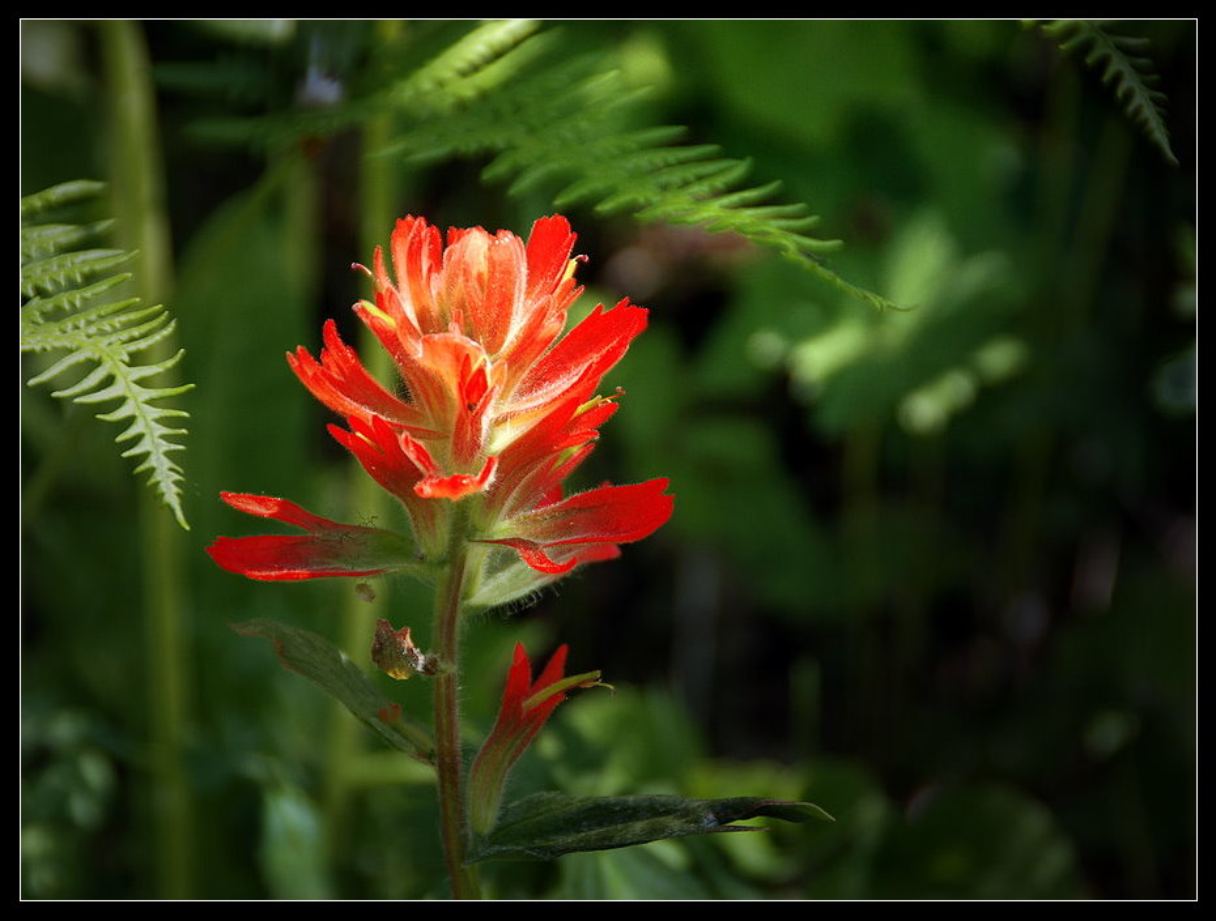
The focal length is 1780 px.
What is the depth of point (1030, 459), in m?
0.435
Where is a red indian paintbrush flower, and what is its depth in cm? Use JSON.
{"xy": [468, 416], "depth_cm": 22.2}
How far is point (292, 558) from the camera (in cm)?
22.3
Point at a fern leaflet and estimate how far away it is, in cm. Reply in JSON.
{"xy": [557, 140], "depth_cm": 25.7}
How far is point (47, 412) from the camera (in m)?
0.412
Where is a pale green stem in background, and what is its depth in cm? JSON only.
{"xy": [157, 523], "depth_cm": 32.2}
